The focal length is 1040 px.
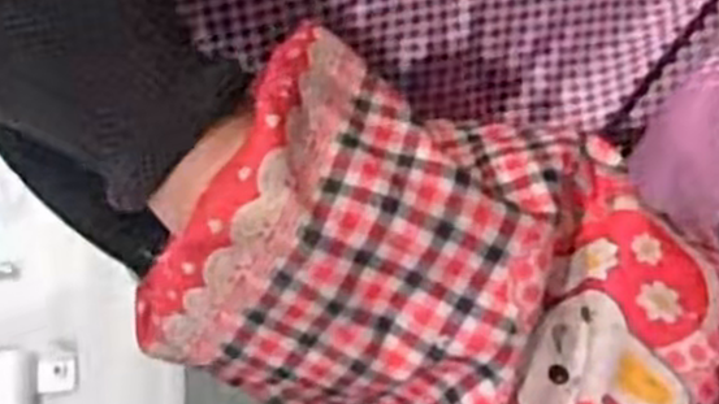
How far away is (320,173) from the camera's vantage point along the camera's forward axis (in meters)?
0.24

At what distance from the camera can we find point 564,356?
26.2 cm

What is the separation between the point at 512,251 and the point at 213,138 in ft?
0.25

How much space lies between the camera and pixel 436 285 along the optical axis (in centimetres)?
24.5

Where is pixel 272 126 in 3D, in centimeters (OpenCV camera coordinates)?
(-2.0, -1.7, 23.6)

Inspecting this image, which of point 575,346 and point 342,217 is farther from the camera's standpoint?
point 575,346

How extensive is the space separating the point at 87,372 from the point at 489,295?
0.54 meters

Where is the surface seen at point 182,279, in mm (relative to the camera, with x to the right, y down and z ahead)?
(-42, 19, 243)

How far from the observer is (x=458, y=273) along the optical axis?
0.24 m

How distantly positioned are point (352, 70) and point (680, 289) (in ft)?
0.32

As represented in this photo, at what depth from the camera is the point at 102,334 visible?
740 mm

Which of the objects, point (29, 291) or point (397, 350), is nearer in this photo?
point (397, 350)

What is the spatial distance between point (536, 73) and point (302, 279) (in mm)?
187

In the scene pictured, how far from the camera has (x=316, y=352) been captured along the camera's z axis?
0.25 metres

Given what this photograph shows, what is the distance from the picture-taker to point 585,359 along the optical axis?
25.9cm

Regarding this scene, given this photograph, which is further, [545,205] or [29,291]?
[29,291]

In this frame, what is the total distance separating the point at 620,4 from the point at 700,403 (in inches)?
7.69

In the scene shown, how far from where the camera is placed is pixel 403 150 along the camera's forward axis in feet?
0.81

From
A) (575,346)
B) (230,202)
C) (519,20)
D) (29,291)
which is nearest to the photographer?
(230,202)

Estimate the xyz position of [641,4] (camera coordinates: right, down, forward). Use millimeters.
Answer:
(104, -73, 402)

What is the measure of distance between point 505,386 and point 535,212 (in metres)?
0.04

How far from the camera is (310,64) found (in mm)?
255

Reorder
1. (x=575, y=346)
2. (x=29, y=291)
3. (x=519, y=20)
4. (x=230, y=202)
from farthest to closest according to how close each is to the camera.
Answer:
(x=29, y=291) → (x=519, y=20) → (x=575, y=346) → (x=230, y=202)
